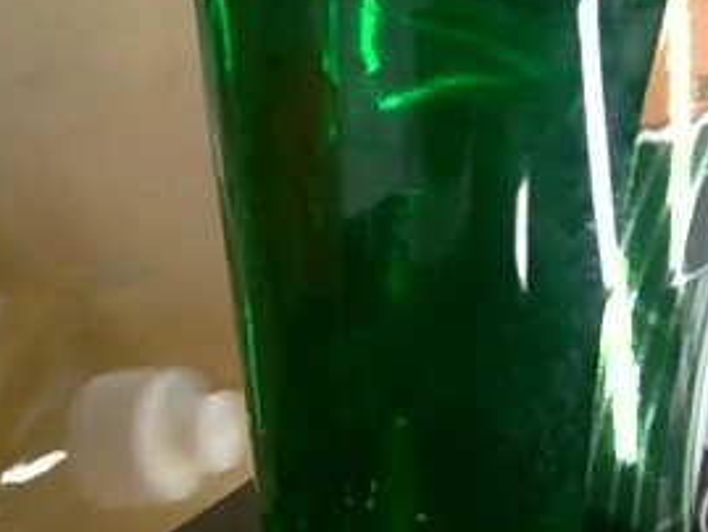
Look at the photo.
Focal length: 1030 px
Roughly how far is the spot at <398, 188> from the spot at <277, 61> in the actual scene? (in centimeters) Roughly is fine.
about 1 centimeter
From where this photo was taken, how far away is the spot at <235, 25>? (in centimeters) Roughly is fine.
about 7 centimeters
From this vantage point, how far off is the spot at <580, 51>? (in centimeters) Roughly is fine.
about 6 centimeters
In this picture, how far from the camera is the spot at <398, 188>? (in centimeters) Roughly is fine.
about 7 centimeters
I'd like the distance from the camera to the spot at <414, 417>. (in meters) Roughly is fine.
about 0.07 meters
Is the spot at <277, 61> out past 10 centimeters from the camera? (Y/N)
N
